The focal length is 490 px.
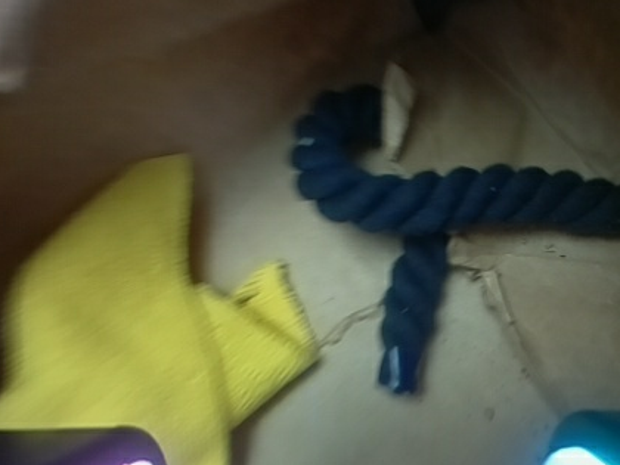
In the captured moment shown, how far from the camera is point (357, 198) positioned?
143 mm

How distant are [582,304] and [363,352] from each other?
69 mm

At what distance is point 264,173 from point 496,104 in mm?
84

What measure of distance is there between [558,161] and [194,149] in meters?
0.123

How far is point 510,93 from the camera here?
6.31 inches

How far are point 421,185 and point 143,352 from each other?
0.098 meters

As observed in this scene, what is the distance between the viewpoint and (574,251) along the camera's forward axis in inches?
5.64

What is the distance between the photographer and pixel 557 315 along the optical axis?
14.1 centimetres

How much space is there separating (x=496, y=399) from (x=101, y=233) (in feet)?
0.453

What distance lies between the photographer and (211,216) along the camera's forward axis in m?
0.185

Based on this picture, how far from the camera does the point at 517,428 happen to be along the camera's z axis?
136 mm

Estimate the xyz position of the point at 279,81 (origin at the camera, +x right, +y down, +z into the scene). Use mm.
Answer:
(-11, -52, 175)

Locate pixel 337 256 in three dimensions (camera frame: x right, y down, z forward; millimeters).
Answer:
(9, 8, 169)

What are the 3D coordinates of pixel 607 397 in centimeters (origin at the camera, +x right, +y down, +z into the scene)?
(8.7, 4.7, 13.1)

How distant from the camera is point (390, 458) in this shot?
0.470 ft

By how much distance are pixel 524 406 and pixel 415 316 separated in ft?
0.139

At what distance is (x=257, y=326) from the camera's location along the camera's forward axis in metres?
0.156

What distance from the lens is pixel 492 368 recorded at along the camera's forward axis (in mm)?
142
